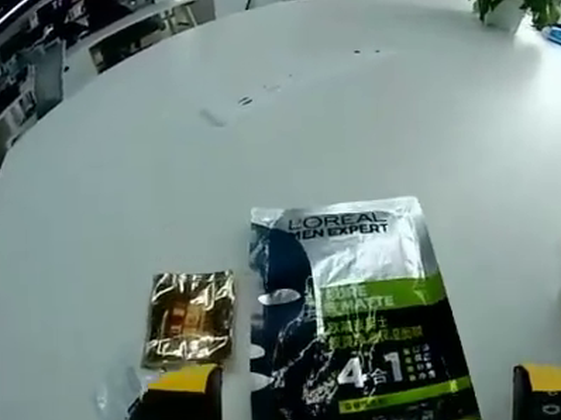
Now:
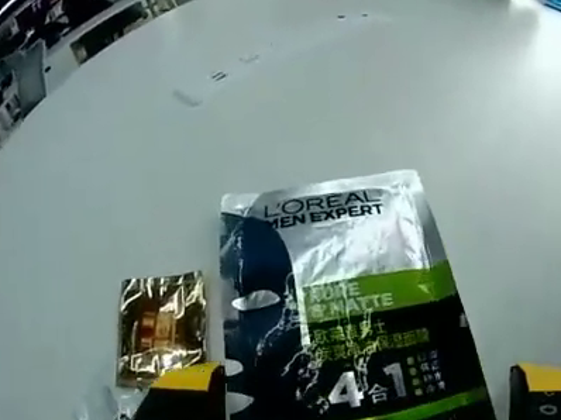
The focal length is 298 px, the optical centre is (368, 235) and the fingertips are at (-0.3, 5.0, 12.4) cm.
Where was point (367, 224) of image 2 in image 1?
[375, 240]
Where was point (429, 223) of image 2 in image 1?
[425, 241]
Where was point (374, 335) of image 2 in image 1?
[377, 329]
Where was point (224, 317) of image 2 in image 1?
[251, 310]
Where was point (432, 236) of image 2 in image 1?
[427, 252]
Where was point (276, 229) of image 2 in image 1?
[299, 239]
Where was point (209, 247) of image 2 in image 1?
[239, 251]
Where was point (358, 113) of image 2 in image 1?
[369, 144]
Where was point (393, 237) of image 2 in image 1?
[396, 251]
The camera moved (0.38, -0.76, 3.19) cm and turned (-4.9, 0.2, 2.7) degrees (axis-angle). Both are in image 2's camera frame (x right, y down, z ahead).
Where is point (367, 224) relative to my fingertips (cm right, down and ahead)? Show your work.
Same point in image 1: (375, 240)
Lens distortion: small
Corrected for the turn = (375, 240) rotated by (4.9, -0.2, -2.7) degrees = (374, 214)
Parallax in y = 214 - 224 = -10 px
Pixels from centre = 214 - 235 = -21 px
Depth = (focal length * move down - pixels from centre * move ahead) / parallax = (298 * (-0.76) - (-21) * 3.19) / (-10) = (-226.48 - (-66.99)) / (-10) = -159.49 / (-10) = 15.9 cm
Right of the camera = (x - centre x) * depth / focal length = (367 - 368) * 15.9 / 298 = -0.1 cm
Down from the camera = (y - centre y) * depth / focal length = (224 - 235) * 15.9 / 298 = -0.6 cm
From the fingertips = (right, down, depth) - fingertips = (-0.1, -0.6, 15.9) - (-0.3, 5.0, 12.4) = (0.2, -5.6, 3.5) cm
Would closing now pinch that exact spot? no
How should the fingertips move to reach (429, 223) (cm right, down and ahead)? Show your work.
Same point in image 1: (425, 241)
Lens distortion: small
Corrected for the turn = (425, 241) rotated by (4.9, -0.2, -2.7) degrees = (424, 213)
Parallax in y = 213 - 223 = -10 px
Pixels from centre = 213 - 235 = -22 px
Depth = (focal length * move down - pixels from centre * move ahead) / parallax = (298 * (-0.76) - (-22) * 3.19) / (-10) = (-226.48 - (-70.18)) / (-10) = -156.3 / (-10) = 15.6 cm
Right of the camera = (x - centre x) * depth / focal length = (429 - 368) * 15.6 / 298 = 3.2 cm
Down from the camera = (y - centre y) * depth / focal length = (223 - 235) * 15.6 / 298 = -0.6 cm
From the fingertips = (right, down, depth) - fingertips = (3.2, -0.6, 15.6) - (-0.3, 5.0, 12.4) = (3.5, -5.6, 3.2) cm
Would closing now pinch that exact spot? no
